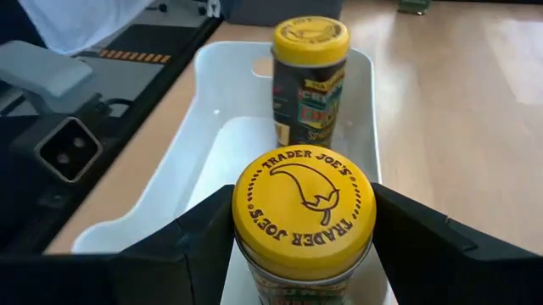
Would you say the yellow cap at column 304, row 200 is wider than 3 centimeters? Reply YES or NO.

YES

